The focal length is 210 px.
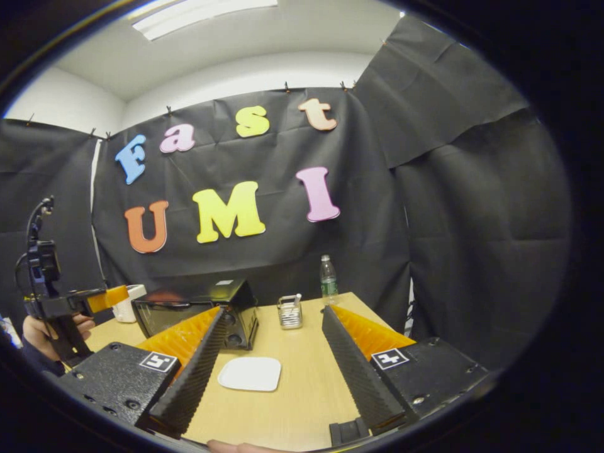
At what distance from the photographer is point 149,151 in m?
0.96

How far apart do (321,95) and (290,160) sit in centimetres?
66.3

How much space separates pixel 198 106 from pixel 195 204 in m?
0.83

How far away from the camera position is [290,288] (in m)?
0.95

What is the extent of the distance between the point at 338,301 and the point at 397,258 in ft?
1.43

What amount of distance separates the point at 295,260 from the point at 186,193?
0.71 metres

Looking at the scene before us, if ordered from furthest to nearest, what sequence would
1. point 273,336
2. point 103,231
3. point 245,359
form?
point 103,231, point 273,336, point 245,359

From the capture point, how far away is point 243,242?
96.9 cm

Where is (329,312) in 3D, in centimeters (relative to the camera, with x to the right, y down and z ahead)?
(2.3, 7.3, 14.1)

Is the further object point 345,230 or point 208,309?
point 345,230

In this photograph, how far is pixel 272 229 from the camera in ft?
3.22

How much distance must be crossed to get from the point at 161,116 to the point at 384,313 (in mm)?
2046

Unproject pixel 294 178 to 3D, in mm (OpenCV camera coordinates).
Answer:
(-32, -283, 1024)

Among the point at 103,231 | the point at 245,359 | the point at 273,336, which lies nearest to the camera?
the point at 245,359

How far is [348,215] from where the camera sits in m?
1.01

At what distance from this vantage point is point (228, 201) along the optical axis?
3.254 feet

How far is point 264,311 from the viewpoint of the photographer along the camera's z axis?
76.7 centimetres

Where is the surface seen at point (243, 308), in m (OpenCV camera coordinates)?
(-0.158, 0.263, 0.508)

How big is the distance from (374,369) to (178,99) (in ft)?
6.25

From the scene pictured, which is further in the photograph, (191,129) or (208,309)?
(191,129)

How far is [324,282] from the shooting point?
748 millimetres

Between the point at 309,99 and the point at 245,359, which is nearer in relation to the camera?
the point at 245,359

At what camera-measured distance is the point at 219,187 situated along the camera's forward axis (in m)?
1.00
